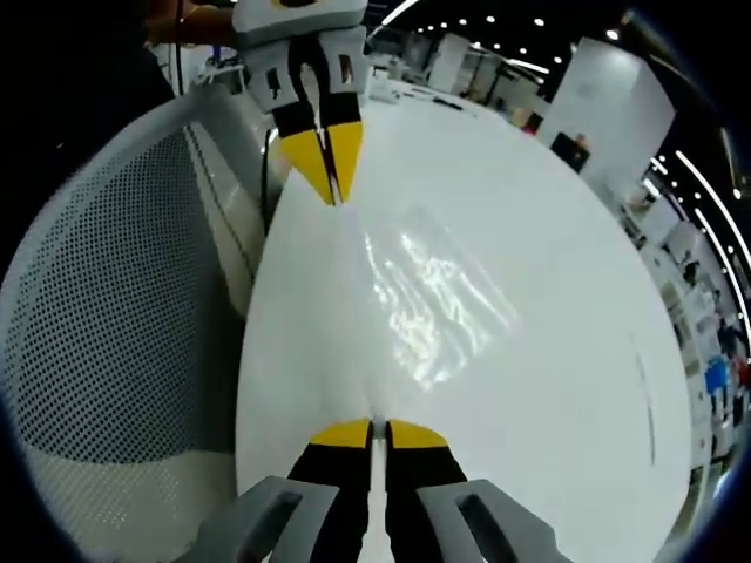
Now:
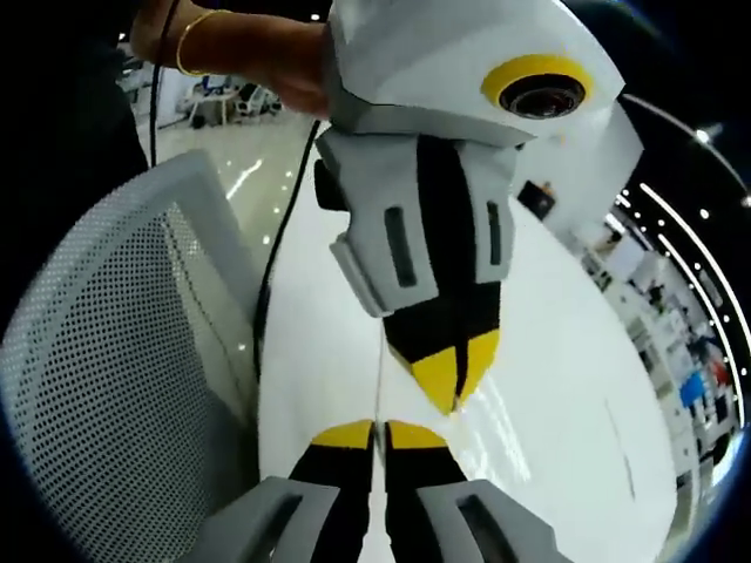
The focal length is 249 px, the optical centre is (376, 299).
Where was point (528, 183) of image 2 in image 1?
[561, 135]
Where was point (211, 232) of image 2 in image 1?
[231, 141]
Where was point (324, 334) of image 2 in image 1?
[329, 217]
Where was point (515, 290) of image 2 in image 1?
[533, 208]
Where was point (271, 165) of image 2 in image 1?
hidden
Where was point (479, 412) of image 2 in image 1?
[484, 298]
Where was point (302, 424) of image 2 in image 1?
[296, 284]
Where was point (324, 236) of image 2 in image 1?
hidden
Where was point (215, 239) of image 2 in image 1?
[234, 146]
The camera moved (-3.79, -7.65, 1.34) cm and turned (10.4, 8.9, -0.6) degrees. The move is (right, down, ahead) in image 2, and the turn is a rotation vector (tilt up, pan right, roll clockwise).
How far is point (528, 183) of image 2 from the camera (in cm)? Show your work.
Same point in image 1: (561, 135)
Lens distortion: too large to triangulate
Depth by eye ≈ 208.6 cm
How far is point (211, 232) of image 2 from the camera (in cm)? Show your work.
Same point in image 1: (231, 141)
Lens distortion: too large to triangulate
Depth by eye ≈ 17.8 cm
